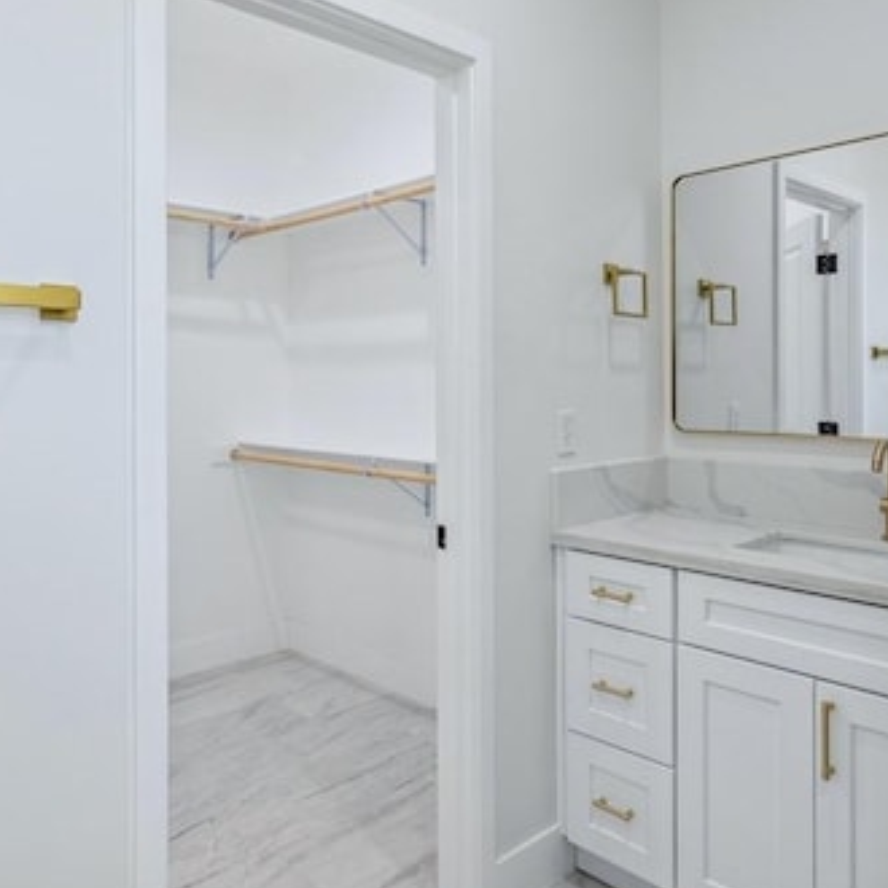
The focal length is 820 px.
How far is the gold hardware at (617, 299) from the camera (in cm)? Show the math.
Edges: (617, 263), (617, 317)
Actual span ≈ 14.8 cm
Span in pixels = 317 - 263 = 54 px
Distance from the camera = focal length · actual span / span in pixels = 820 · 14.8 / 54 = 224.7 cm
